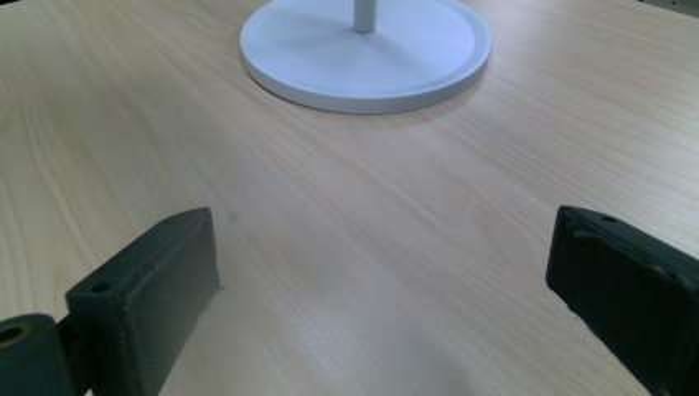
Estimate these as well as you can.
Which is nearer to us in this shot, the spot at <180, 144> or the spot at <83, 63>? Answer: The spot at <180, 144>.
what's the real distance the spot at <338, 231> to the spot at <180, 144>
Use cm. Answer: 12.2 centimeters.
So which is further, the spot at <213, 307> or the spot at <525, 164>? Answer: The spot at <525, 164>.
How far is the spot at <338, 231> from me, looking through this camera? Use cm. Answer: 18.2 centimeters.
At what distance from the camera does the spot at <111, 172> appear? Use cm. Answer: 21.1 centimeters.
